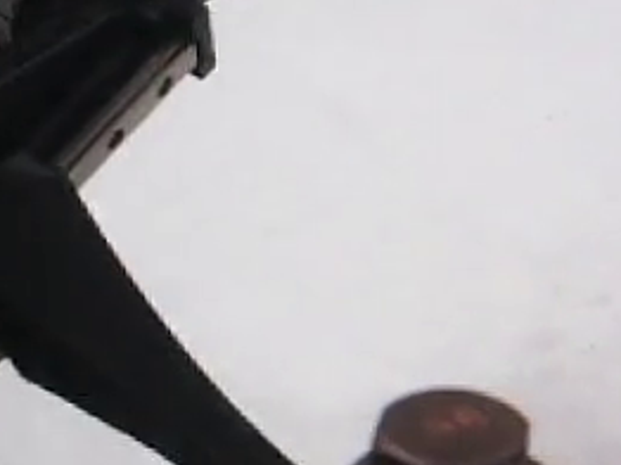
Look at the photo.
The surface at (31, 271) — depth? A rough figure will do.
191 millimetres
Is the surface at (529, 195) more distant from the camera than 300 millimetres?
yes
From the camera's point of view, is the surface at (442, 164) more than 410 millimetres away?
yes
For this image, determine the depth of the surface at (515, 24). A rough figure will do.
659 millimetres
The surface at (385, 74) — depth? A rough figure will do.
653 millimetres
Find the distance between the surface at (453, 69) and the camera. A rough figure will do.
639 millimetres
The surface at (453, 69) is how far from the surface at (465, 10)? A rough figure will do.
63 millimetres
